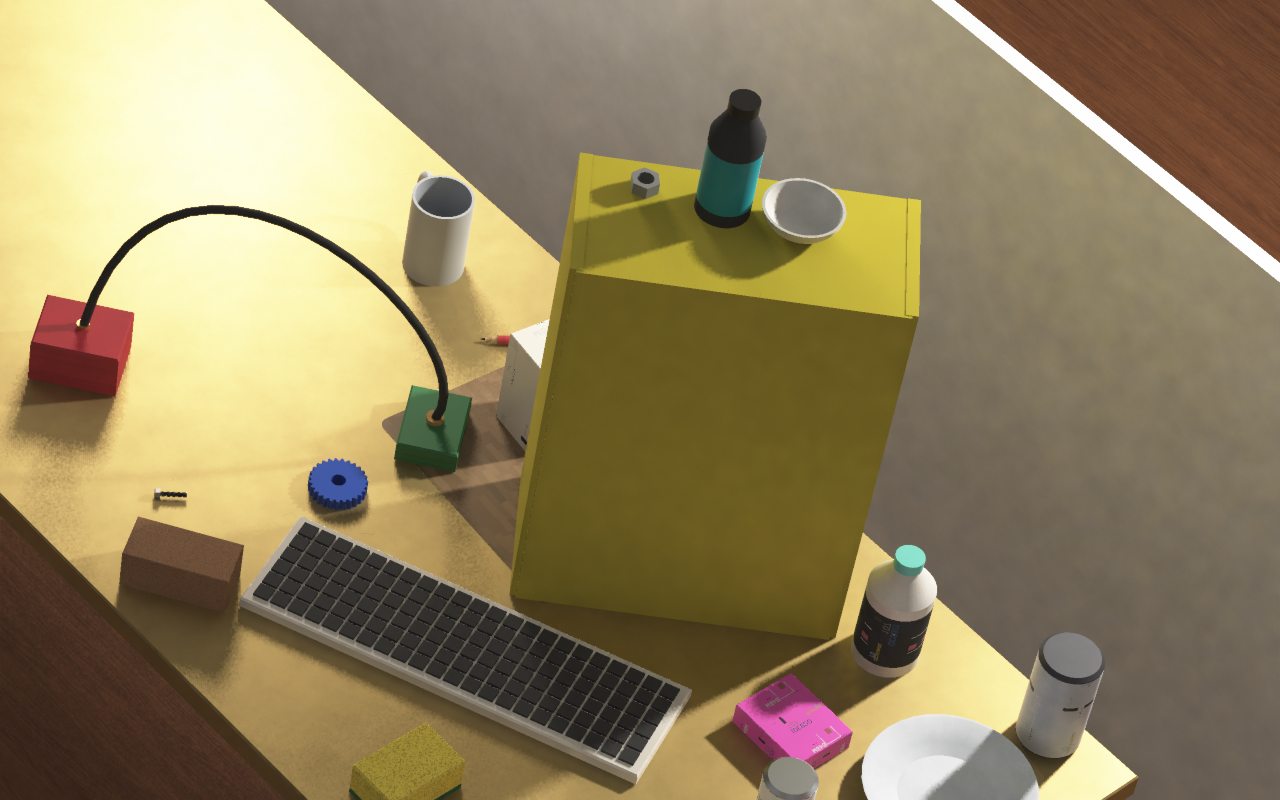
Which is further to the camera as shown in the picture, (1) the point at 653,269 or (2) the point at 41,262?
(2) the point at 41,262

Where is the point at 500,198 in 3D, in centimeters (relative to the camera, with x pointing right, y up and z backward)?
(-16.8, 24.3, -583.1)

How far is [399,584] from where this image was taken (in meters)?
4.778

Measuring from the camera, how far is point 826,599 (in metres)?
4.788

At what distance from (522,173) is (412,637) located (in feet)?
3.801

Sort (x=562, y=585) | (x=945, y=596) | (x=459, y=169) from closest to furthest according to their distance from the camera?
(x=562, y=585) → (x=945, y=596) → (x=459, y=169)

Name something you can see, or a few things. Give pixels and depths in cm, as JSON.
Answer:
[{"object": "can", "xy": [1060, 695], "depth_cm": 469.2}, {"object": "nut", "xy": [644, 178], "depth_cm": 457.6}]

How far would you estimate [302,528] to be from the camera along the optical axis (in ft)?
15.784

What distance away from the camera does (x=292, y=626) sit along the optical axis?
4.734m

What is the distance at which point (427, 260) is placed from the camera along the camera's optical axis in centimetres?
507.1

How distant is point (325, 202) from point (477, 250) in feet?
0.564

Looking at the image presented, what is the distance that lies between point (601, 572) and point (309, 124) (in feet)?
2.411

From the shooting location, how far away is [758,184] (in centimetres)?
460.0

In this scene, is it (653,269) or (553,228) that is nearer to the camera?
(653,269)

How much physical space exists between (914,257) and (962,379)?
0.748 metres

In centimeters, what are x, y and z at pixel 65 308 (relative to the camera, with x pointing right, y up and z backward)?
(-58.5, 9.3, -492.2)

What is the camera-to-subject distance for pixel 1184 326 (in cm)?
497.4

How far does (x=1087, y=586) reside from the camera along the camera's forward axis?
5282mm
